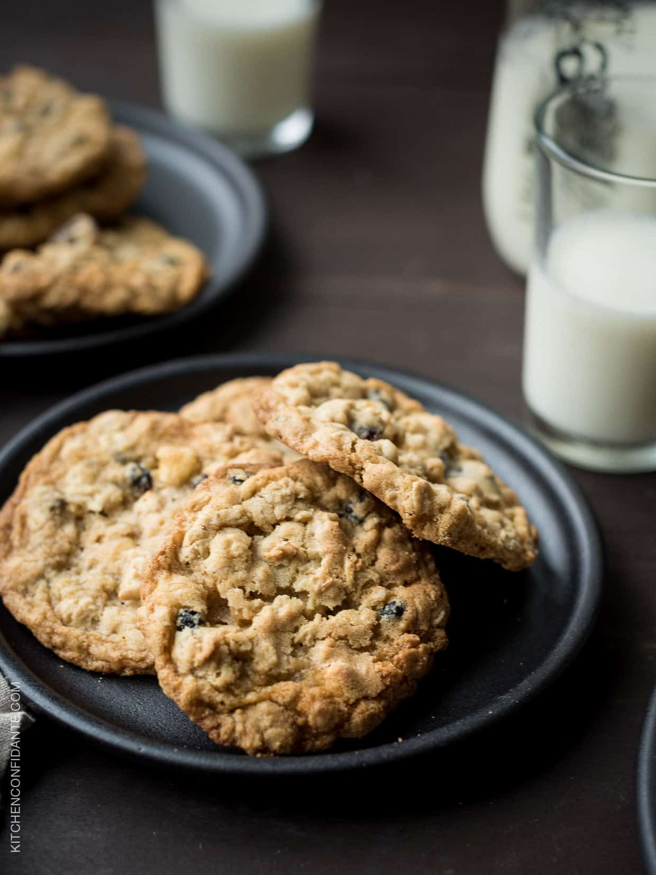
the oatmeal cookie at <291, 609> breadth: 9 cm
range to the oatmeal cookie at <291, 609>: 42 cm
